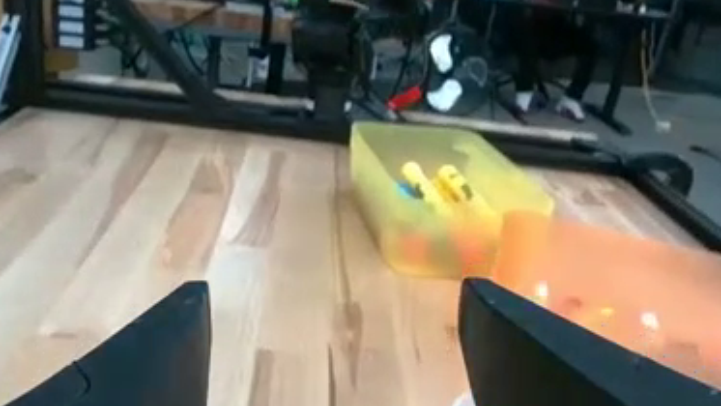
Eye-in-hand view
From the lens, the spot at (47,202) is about 0.506 metres away.
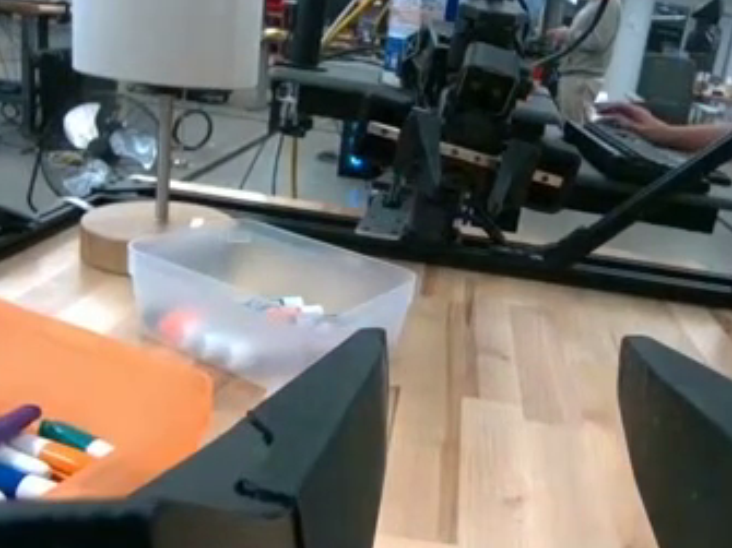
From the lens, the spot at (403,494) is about 0.321 metres away.
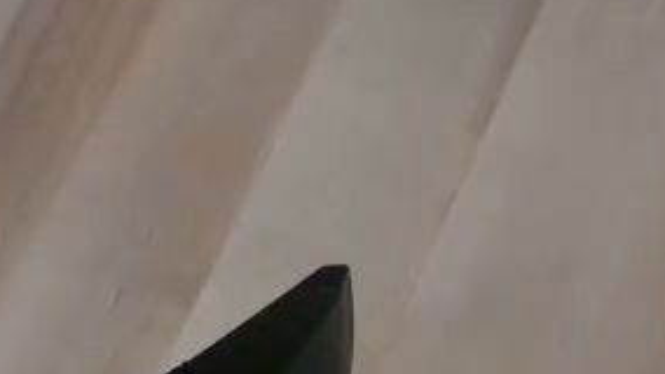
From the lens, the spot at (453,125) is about 0.185 metres away.
